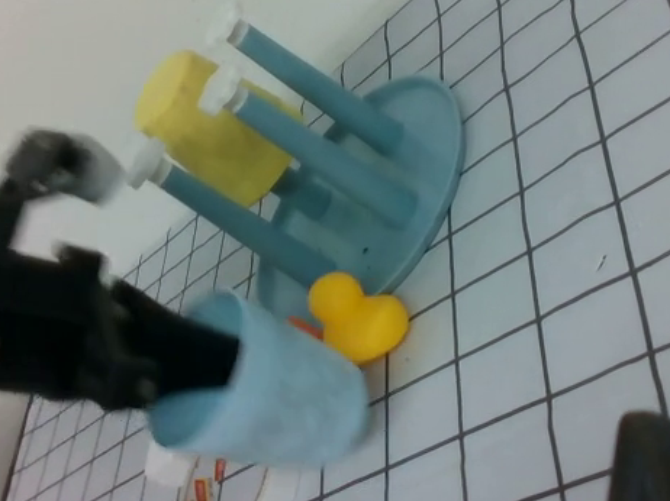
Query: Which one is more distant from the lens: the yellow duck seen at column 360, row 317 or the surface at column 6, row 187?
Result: The yellow duck seen at column 360, row 317
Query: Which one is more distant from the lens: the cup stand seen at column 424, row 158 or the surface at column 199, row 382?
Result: The cup stand seen at column 424, row 158
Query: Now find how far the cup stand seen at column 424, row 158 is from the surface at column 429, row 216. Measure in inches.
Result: Approx. 1.7 inches
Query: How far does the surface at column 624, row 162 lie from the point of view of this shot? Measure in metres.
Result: Approx. 0.367 metres
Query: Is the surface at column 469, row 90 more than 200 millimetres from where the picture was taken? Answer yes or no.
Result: Yes
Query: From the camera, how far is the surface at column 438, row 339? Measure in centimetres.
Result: Approx. 40.2 centimetres
